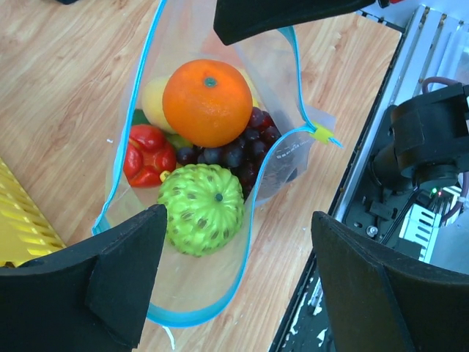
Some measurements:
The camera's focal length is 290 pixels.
Q: Which way, and how far, should the hand shift sideways to be centered on the yellow basket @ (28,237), in cm?
A: left: 19.2 cm
Q: Distance the end effector must still advance to come level with the green bumpy fruit @ (201,194), in cm?
A: 4.9 cm
Q: With a tolerance of 3 cm, is the gripper pointed at the green bumpy fruit @ (201,194)? True or false?
A: false
Q: What forward advance puts the fingertips level with the yellow basket, in cm?
A: 3.8 cm
